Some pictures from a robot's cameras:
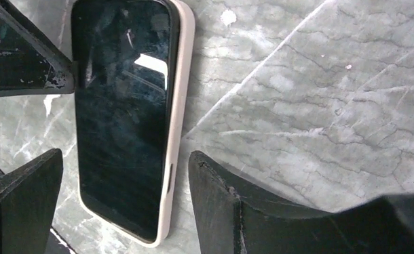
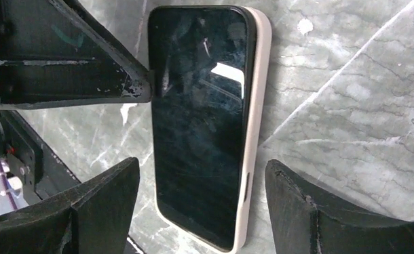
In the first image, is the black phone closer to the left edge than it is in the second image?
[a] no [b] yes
b
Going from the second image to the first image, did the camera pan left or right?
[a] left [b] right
b
